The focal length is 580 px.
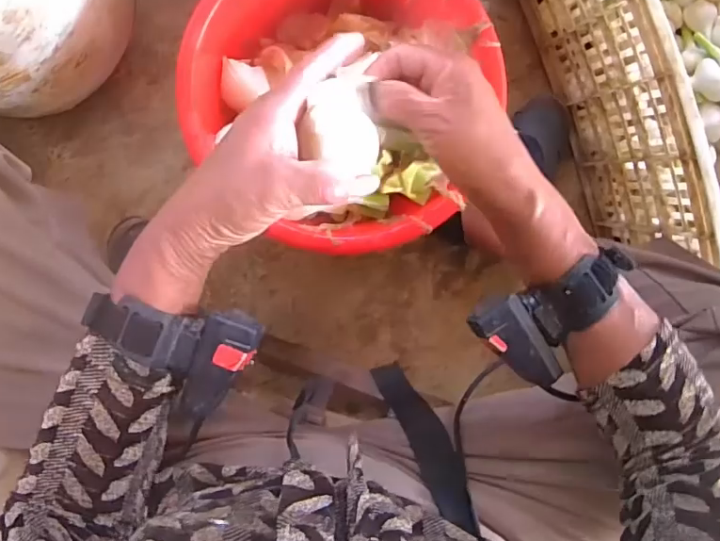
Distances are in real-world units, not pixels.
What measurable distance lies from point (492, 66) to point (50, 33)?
41.6cm

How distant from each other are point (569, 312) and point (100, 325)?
0.28 metres

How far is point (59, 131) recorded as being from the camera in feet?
2.29

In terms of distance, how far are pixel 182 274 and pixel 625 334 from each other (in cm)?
27.1

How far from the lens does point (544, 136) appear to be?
686 millimetres

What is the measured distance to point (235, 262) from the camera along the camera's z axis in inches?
28.36

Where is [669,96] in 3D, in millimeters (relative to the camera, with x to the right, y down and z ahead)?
(306, -157, 483)

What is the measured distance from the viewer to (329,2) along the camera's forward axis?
567 millimetres

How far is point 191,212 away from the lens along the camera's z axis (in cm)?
30.9

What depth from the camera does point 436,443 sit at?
0.47 metres

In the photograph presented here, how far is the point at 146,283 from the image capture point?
12.44 inches

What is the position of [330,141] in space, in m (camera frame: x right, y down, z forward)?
(-0.016, -0.073, 0.321)

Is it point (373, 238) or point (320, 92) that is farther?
point (373, 238)

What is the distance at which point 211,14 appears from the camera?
45.7 cm

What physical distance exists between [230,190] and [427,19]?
1.033ft

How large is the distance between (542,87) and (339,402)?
50.5cm

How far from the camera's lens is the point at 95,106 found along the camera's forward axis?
2.252 feet

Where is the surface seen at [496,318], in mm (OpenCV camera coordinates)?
(83, 30, 344)

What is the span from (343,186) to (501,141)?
0.10 m
